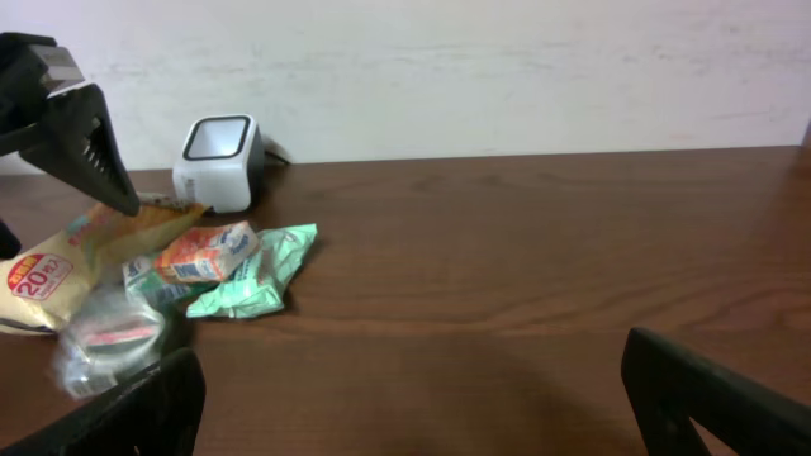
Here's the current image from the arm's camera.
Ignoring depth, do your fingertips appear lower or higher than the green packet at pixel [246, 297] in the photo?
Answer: lower
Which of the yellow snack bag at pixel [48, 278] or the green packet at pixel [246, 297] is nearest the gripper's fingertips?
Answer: green packet
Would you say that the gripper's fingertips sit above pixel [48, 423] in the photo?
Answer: yes
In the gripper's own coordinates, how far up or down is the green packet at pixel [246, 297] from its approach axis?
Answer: 11.5 cm down
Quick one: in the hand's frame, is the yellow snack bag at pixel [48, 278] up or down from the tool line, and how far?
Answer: 9.6 cm down
